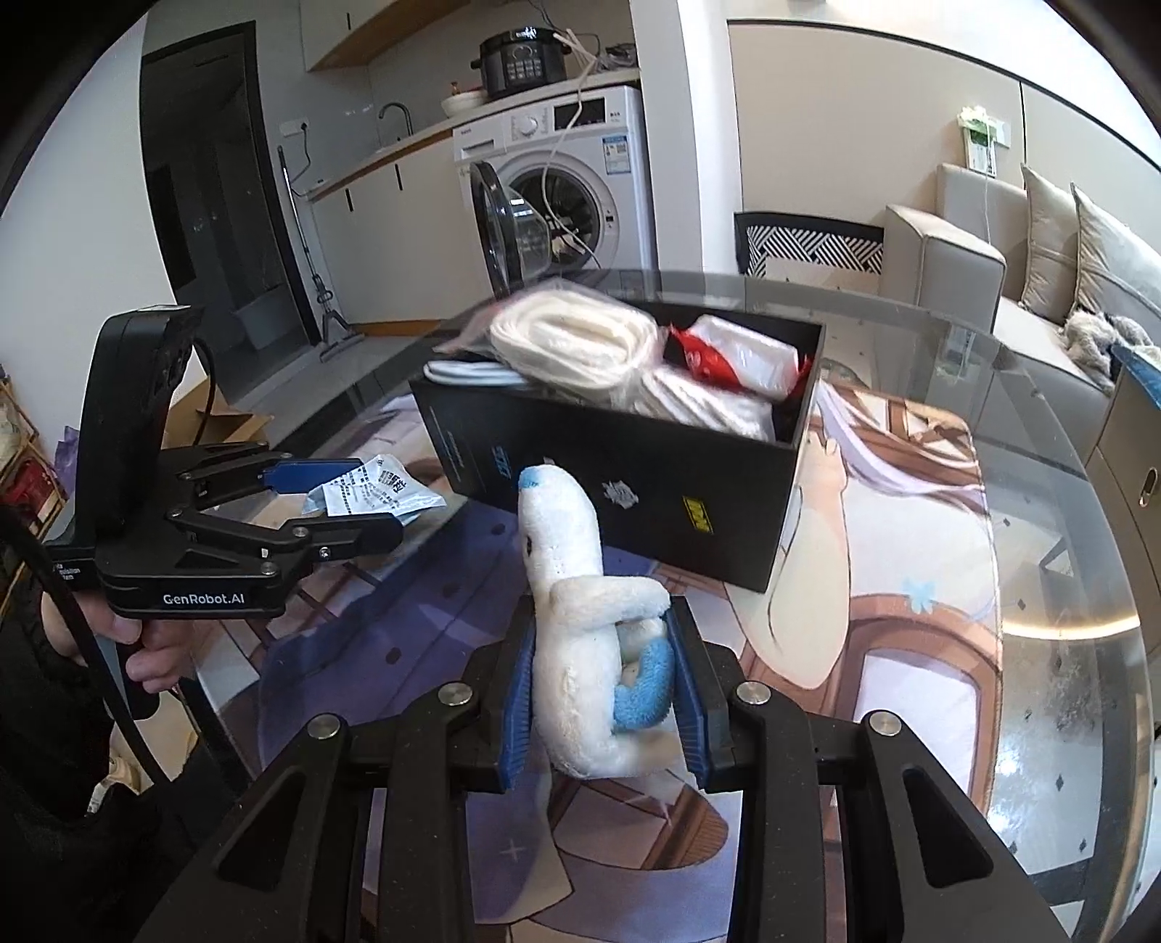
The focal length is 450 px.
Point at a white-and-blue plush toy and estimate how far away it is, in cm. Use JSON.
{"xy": [602, 666], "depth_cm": 9.7}
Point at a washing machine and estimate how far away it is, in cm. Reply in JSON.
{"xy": [599, 207], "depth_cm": 100.9}
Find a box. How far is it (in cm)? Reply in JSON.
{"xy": [683, 495], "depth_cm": 16.0}
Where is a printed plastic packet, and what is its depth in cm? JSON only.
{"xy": [381, 486], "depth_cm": 21.1}
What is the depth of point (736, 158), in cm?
111.1
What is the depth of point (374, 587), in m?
0.20
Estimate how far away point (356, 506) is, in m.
0.19
